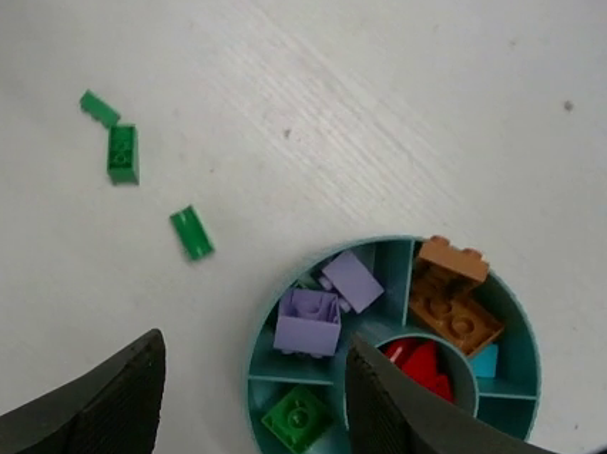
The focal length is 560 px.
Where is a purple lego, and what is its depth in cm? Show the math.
Location: (309, 312)
Edge pixels: (278, 318), (339, 326)
Apparent size = √((339 − 278)² + (326 − 318)²) = 62 px
Actual size ≈ 3.0 cm
Distance from the camera = focal length × actual size / apparent size = 560 × 3.0 / 62 = 27.1 cm
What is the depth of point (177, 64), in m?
0.348
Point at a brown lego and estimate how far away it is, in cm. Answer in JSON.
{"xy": [458, 319], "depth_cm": 31.0}
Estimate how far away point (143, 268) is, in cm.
35.5
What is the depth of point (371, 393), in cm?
10.4
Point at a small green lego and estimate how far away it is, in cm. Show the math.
Location: (299, 419)
Edge pixels: (279, 439), (318, 400)
Apparent size = √((318 − 279)² + (439 − 400)²) = 55 px
Actual size ≈ 3.1 cm
Distance from the camera = focal length × actual size / apparent size = 560 × 3.1 / 55 = 31.6 cm
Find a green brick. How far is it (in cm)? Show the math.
Location: (123, 137)
Edge pixels: (123, 125), (123, 181)
Apparent size = 181 − 125 = 56 px
Actual size ≈ 3.4 cm
Distance from the camera = focal length × actual size / apparent size = 560 × 3.4 / 56 = 34.0 cm
